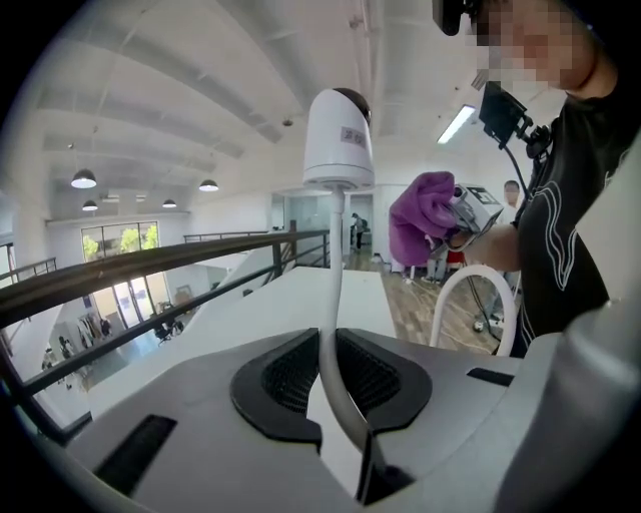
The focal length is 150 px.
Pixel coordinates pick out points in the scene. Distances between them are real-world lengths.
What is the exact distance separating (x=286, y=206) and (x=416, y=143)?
5.345 metres

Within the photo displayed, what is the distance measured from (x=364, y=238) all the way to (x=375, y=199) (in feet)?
6.569

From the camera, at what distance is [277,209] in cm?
630.3

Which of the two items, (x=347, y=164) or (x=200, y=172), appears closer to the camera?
(x=347, y=164)

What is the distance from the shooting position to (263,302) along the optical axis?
61.8 centimetres

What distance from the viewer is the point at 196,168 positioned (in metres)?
4.092

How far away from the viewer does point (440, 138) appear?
2.194 metres

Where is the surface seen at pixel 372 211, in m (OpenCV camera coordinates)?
(1.976, -1.882, 6.283)

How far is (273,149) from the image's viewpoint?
426.2 cm

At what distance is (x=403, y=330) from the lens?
5.287 feet

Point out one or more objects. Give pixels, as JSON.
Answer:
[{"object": "cloth", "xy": [425, 215]}, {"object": "cable", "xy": [333, 331]}]

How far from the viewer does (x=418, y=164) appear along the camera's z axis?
132.70 inches

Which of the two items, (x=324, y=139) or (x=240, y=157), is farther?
(x=240, y=157)

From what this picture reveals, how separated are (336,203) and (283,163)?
5.291 m

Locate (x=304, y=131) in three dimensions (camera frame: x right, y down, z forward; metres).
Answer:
(-0.623, -3.570, 3.635)

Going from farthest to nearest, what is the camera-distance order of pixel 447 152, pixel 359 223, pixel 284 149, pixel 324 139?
pixel 359 223 > pixel 284 149 > pixel 447 152 > pixel 324 139

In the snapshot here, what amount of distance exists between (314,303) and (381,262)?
4555 millimetres

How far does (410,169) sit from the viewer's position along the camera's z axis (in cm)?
346.5
